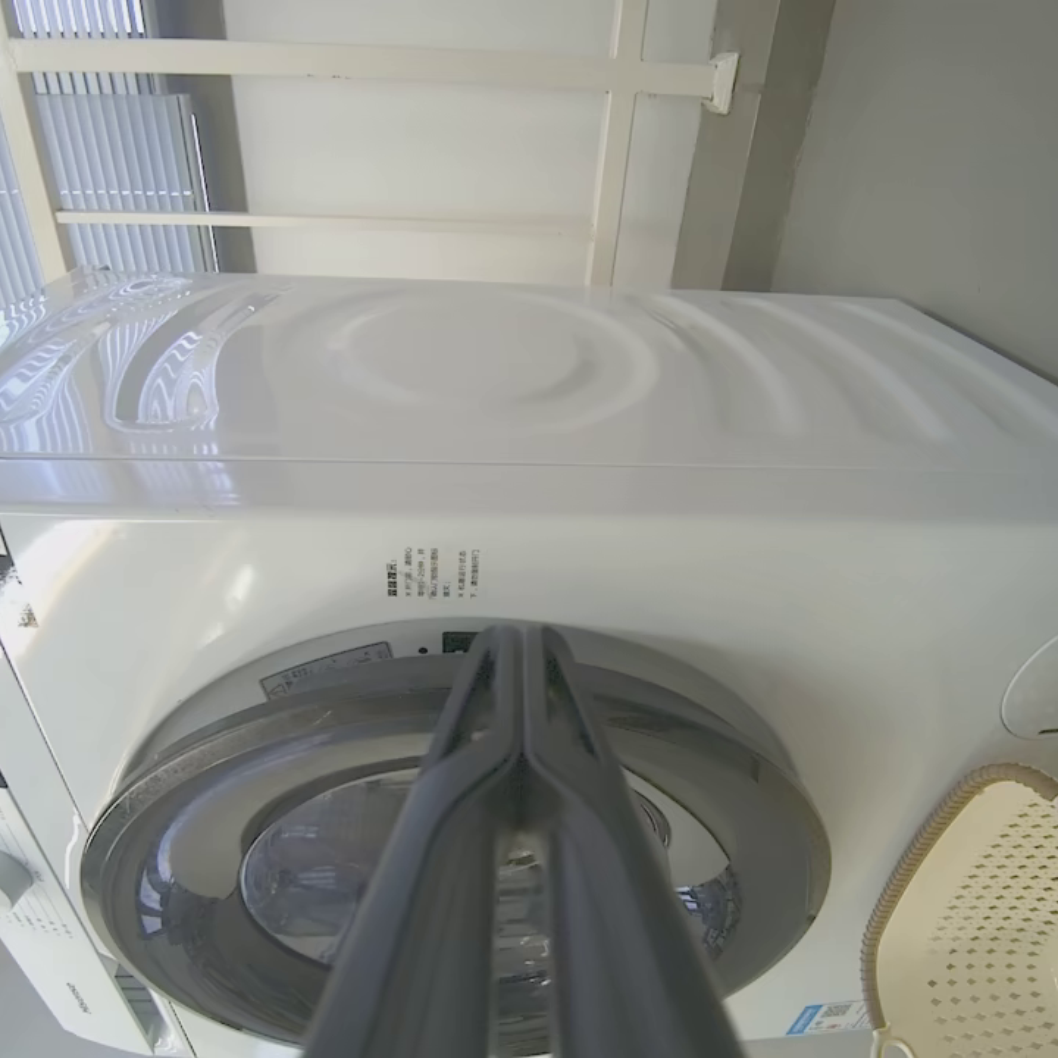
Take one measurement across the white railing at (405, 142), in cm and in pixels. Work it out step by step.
Real size ≈ 78.6 cm
Opposite edges: (6, 142), (629, 142)
Size in the image = 629 − 6 = 623 px
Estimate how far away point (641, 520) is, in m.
0.334
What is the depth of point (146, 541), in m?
0.333
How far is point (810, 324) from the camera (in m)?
0.577
